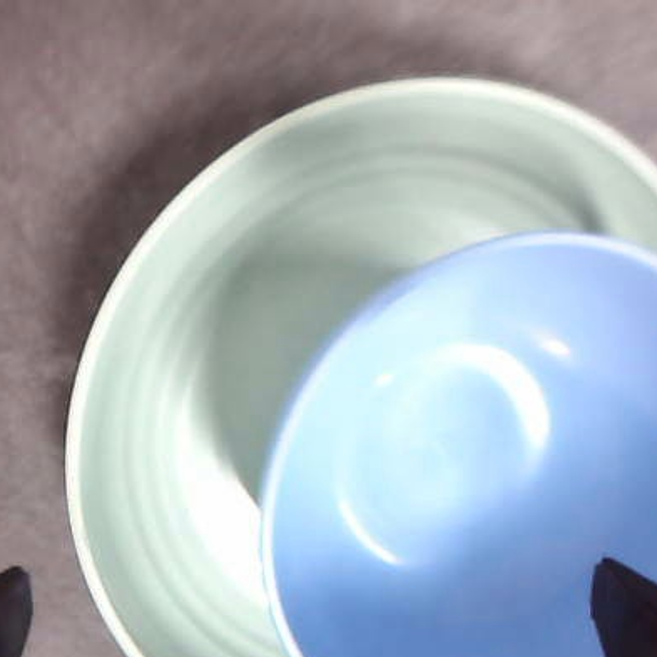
Would moving the gripper 5 centimeters in its pointing direction leave it still before the blue bowl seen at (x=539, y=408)? Yes or no? yes
How far do I need to slide sideways to line up with the blue bowl? I'd say 6.9 centimeters right.
